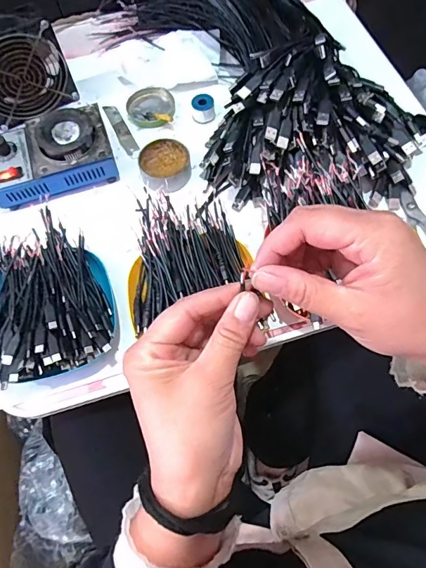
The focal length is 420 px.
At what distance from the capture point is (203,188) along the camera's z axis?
0.519m

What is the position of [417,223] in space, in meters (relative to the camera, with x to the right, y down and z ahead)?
(0.236, -0.070, 0.481)

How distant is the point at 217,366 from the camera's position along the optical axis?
232 mm

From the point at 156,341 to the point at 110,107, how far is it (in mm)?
459

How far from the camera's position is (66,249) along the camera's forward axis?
17.78 inches

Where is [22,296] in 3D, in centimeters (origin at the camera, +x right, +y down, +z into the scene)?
(-19.5, 1.3, 42.7)

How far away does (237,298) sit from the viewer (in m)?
0.247

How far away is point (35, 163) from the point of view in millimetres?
497

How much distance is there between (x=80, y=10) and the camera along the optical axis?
0.659 m

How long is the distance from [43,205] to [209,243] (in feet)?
0.638

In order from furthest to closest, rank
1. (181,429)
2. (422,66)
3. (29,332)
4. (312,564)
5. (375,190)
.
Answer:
(422,66)
(375,190)
(29,332)
(312,564)
(181,429)

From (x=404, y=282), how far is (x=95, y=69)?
57.7 cm

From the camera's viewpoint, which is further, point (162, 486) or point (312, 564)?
point (312, 564)

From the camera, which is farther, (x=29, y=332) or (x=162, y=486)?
(x=29, y=332)

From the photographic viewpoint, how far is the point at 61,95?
576 mm

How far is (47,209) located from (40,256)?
5.5 centimetres

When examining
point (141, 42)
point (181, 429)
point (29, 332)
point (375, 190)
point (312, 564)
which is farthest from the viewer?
point (141, 42)

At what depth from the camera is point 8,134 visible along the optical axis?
51.8cm

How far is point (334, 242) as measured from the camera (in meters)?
0.222

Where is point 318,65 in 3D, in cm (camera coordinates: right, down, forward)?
(11.8, -24.5, 46.6)

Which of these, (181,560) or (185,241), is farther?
(185,241)

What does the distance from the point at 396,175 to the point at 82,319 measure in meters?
0.388

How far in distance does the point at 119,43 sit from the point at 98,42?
3.9 cm
